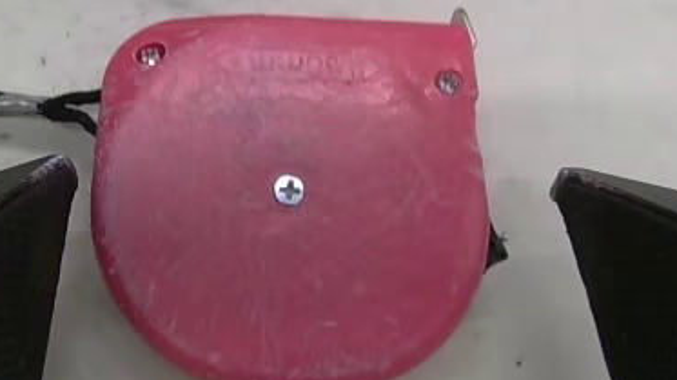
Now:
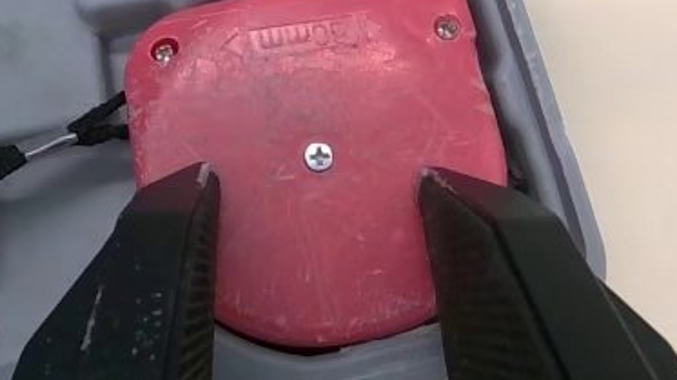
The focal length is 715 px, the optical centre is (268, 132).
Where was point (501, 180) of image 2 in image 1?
on the gripper
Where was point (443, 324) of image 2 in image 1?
on the gripper
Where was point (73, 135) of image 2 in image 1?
moved
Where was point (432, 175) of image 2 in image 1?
on the gripper
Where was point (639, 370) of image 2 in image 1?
on the gripper
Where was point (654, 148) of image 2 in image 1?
out of view
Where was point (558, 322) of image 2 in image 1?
on the gripper
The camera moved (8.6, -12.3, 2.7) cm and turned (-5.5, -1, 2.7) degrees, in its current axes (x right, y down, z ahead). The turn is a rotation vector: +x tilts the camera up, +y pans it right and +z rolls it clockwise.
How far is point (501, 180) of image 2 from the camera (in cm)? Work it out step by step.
Match in image 1: it moves with the camera, so can't triangulate
Depth by eye ≈ 10.5 cm
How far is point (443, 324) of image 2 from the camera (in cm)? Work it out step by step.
Match in image 1: it moves with the camera, so can't triangulate
Depth by eye ≈ 9.1 cm
